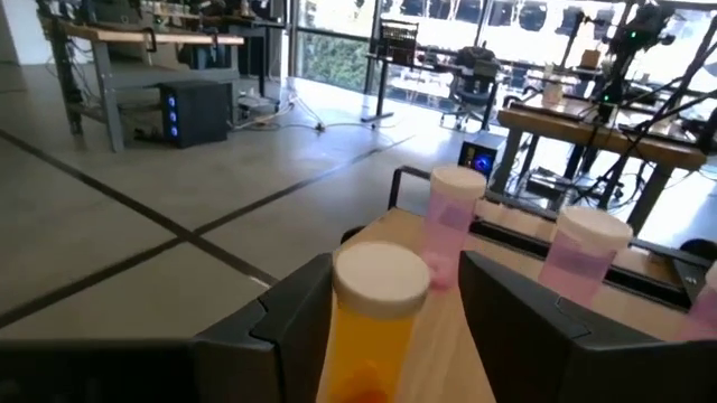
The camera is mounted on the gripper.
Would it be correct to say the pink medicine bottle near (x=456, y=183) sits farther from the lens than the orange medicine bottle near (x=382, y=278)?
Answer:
yes
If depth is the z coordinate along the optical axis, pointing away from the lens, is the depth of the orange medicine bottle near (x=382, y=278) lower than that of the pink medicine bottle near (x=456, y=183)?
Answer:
yes
